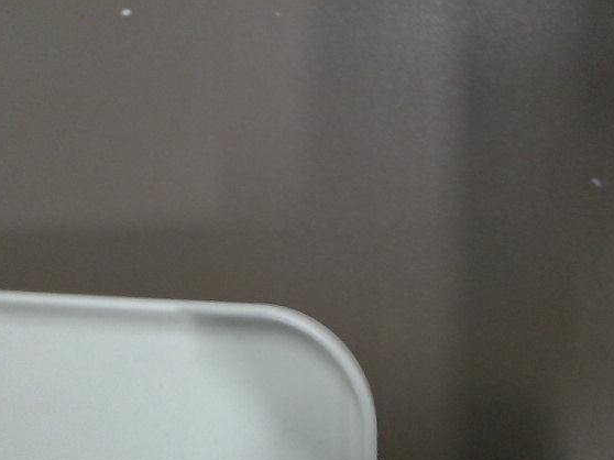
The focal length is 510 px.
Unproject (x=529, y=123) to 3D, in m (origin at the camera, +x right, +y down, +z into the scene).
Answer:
(0.077, -0.037, 0.173)

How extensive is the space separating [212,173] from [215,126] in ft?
0.061

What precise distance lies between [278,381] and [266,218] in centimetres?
6.1

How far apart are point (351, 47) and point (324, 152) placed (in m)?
0.039

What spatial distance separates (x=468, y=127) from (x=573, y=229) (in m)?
0.050

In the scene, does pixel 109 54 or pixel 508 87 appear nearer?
pixel 508 87

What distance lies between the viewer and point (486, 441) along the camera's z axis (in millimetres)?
180

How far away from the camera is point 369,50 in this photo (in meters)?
0.186

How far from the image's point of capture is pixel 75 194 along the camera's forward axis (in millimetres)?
220

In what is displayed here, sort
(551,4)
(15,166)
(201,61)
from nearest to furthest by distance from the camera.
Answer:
(551,4), (201,61), (15,166)

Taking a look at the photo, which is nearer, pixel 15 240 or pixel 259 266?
pixel 259 266

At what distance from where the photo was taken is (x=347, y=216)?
0.191 m

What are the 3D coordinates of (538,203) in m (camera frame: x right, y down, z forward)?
(0.080, -0.009, 0.173)

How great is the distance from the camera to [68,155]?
0.722 feet

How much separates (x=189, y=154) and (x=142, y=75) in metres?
0.038

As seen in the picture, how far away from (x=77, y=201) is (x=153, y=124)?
4.8 cm

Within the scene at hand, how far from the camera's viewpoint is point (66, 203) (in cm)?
22.1

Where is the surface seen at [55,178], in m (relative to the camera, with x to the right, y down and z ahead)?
(-0.107, -0.022, 0.222)

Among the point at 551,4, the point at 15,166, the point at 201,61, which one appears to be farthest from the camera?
the point at 15,166

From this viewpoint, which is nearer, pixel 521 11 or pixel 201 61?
pixel 521 11

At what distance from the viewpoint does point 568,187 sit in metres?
0.171

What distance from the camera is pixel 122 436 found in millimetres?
194

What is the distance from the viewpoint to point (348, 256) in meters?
0.191
